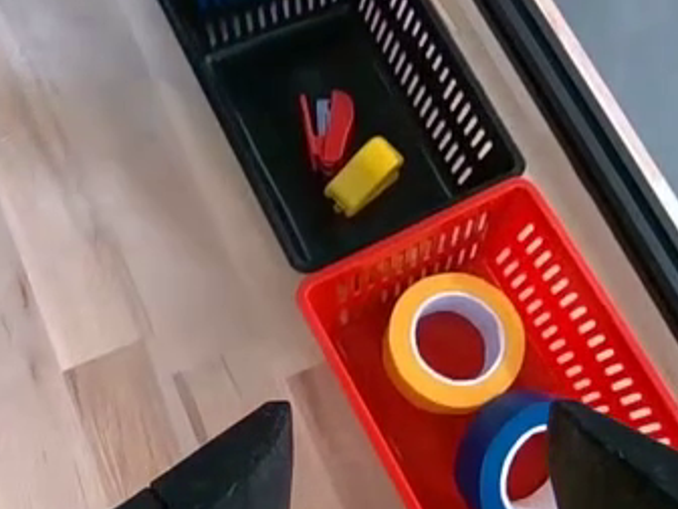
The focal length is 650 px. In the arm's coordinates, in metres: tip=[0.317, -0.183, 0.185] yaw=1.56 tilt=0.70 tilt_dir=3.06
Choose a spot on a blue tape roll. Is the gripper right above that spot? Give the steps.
Blue tape roll: pixel (509, 421)
Going straight down, the gripper lands at: (358, 496)
Offset right in the picture ≈ 0.058 m
Offset up in the picture ≈ 0.027 m
Picture right, in the arm's axes = (cos(yaw), sin(yaw)) = (cos(1.56), sin(1.56)) = (0.011, 1.000)
Picture up, in the arm's axes = (-sin(yaw), cos(yaw)) = (-1.000, 0.011)
Move = offset right * picture right + offset up * picture up = 0.058 * (0.011, 1.000) + 0.027 * (-1.000, 0.011) = (-0.026, 0.058) m
Goal = tip + move = (0.317, -0.183) + (-0.026, 0.058) = (0.291, -0.125) m
Distance to move = sqrt((-0.026)^2 + 0.058^2) = 0.064 m
Lined up (within 0.02 m)? 0.064 >= 0.02, so no
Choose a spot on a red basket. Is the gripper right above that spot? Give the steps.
Red basket: pixel (497, 239)
Going straight down, the gripper lands at: (358, 496)
Offset right in the picture ≈ 0.063 m
Offset up in the picture ≈ 0.116 m
Picture right, in the arm's axes = (cos(yaw), sin(yaw)) = (cos(1.56), sin(1.56)) = (0.011, 1.000)
Picture up, in the arm's axes = (-sin(yaw), cos(yaw)) = (-1.000, 0.011)
Move = offset right * picture right + offset up * picture up = 0.063 * (0.011, 1.000) + 0.116 * (-1.000, 0.011) = (-0.115, 0.064) m
Goal = tip + move = (0.317, -0.183) + (-0.115, 0.064) = (0.202, -0.119) m
Distance to move = sqrt((-0.115)^2 + 0.064^2) = 0.132 m
Lined up (within 0.02 m)? 0.132 >= 0.02, so no
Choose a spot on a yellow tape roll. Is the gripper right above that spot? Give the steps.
Yellow tape roll: pixel (461, 293)
Going straight down, the gripper lands at: (358, 496)
Offset right in the picture ≈ 0.043 m
Offset up in the picture ≈ 0.086 m
Picture right, in the arm's axes = (cos(yaw), sin(yaw)) = (cos(1.56), sin(1.56)) = (0.011, 1.000)
Picture up, in the arm's axes = (-sin(yaw), cos(yaw)) = (-1.000, 0.011)
Move = offset right * picture right + offset up * picture up = 0.043 * (0.011, 1.000) + 0.086 * (-1.000, 0.011) = (-0.086, 0.044) m
Goal = tip + move = (0.317, -0.183) + (-0.086, 0.044) = (0.231, -0.139) m
Distance to move = sqrt((-0.086)^2 + 0.044^2) = 0.097 m
Lined up (within 0.02 m)? 0.097 >= 0.02, so no
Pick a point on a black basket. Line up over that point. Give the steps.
Black basket: pixel (299, 21)
Going straight down, the gripper lands at: (358, 496)
Offset right in the picture ≈ -0.036 m
Offset up in the picture ≈ 0.243 m
Picture right, in the arm's axes = (cos(yaw), sin(yaw)) = (cos(1.56), sin(1.56)) = (0.011, 1.000)
Picture up, in the arm's axes = (-sin(yaw), cos(yaw)) = (-1.000, 0.011)
Move = offset right * picture right + offset up * picture up = -0.036 * (0.011, 1.000) + 0.243 * (-1.000, 0.011) = (-0.243, -0.033) m
Goal = tip + move = (0.317, -0.183) + (-0.243, -0.033) = (0.074, -0.216) m
Distance to move = sqrt((-0.243)^2 + (-0.033)^2) = 0.245 m
Already lined up (within 0.02 m)? 0.245 >= 0.02, so no
